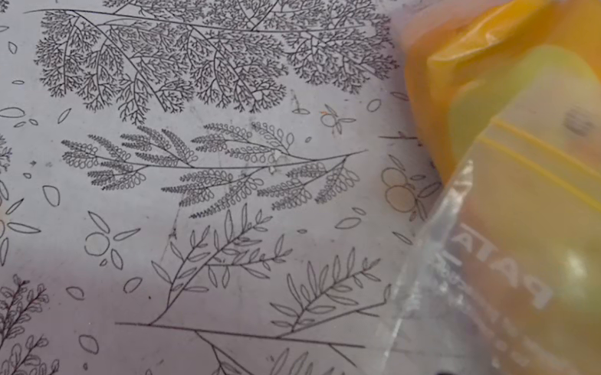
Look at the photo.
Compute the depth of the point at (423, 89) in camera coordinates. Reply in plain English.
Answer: In this image, the depth of the point at (423, 89) is roughly 18.3 cm.
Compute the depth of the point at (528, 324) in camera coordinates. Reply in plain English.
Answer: In this image, the depth of the point at (528, 324) is roughly 15.9 cm.
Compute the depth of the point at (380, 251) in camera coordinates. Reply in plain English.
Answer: In this image, the depth of the point at (380, 251) is roughly 18.2 cm.
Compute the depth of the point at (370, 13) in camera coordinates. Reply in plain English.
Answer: In this image, the depth of the point at (370, 13) is roughly 23.0 cm.
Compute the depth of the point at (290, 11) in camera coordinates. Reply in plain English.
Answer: In this image, the depth of the point at (290, 11) is roughly 22.3 cm.
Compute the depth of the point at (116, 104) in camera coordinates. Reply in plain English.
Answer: In this image, the depth of the point at (116, 104) is roughly 18.7 cm.
